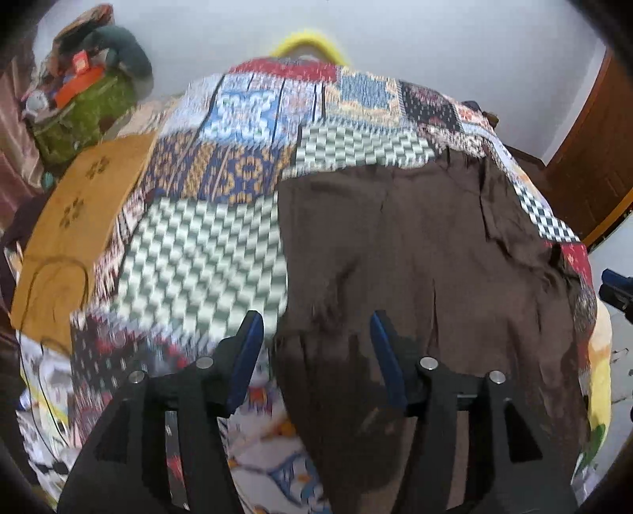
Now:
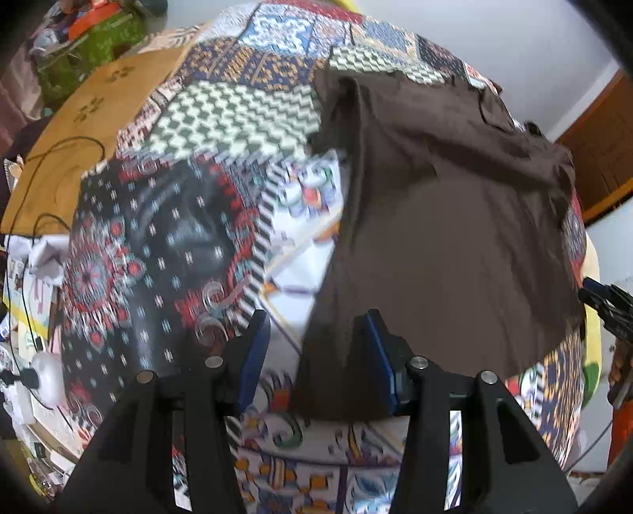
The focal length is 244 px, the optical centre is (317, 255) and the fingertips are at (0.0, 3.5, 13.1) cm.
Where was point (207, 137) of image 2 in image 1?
[166, 294]
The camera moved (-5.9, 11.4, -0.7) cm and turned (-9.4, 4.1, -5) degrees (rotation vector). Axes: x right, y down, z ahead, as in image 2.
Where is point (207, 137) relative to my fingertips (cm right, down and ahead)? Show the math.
In image 1: (166, 294)
Lens distortion: too large to triangulate
Estimated depth ≈ 21.2 cm
Right of the camera ≈ -11.3 cm
Down from the camera ≈ -12.2 cm
Offset = (right, down, depth) - fingertips = (-11.3, -12.2, 21.2) - (0.0, 3.5, 13.1) = (-11.3, -15.7, 8.1) cm
Between the fingers? no
